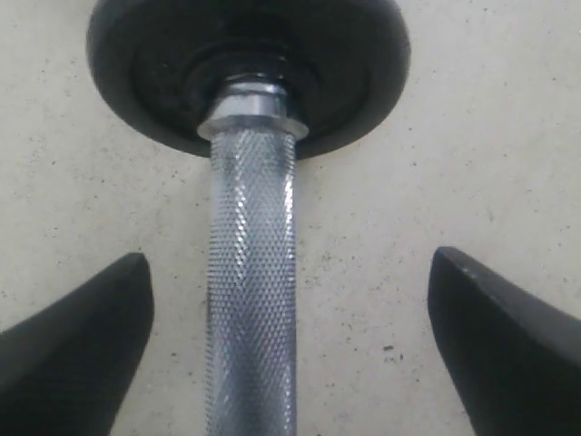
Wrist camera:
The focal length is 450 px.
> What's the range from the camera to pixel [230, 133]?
~12 cm
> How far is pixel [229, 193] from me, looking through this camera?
~11 cm
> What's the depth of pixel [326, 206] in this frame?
~16 cm
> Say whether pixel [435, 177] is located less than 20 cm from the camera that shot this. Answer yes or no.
yes
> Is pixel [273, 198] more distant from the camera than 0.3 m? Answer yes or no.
no
